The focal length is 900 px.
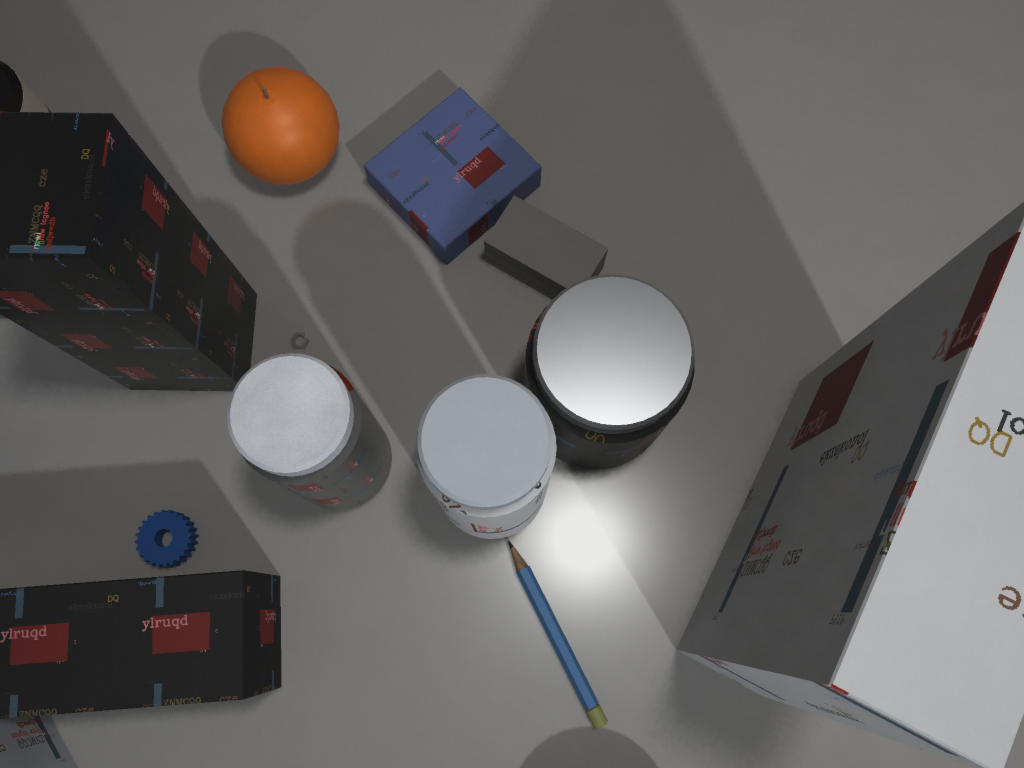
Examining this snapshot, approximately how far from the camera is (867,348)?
0.437 metres

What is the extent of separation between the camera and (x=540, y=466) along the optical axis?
401 mm

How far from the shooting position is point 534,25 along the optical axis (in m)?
0.631

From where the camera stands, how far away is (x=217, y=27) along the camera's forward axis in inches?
24.84

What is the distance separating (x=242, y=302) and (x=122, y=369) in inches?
3.13

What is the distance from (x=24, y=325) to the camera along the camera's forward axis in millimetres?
438

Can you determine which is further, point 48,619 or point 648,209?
point 648,209

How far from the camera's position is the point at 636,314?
1.509 ft

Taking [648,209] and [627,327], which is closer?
[627,327]

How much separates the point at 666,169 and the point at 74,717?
497 mm

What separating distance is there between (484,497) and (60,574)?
301 millimetres

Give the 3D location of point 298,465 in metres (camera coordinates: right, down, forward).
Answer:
(-0.098, 0.037, 0.412)

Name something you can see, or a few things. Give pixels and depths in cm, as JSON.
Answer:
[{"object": "jar", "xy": [487, 454], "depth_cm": 40.2}, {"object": "gear", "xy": [155, 536], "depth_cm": 53.3}]

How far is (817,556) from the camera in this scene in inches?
13.74

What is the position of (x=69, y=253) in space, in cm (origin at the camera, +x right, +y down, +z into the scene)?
(-17.4, -5.1, 35.5)

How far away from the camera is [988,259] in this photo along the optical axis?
0.326 m

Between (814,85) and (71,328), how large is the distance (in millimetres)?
494

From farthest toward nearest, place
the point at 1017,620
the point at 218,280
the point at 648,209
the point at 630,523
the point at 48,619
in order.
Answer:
1. the point at 648,209
2. the point at 630,523
3. the point at 218,280
4. the point at 48,619
5. the point at 1017,620
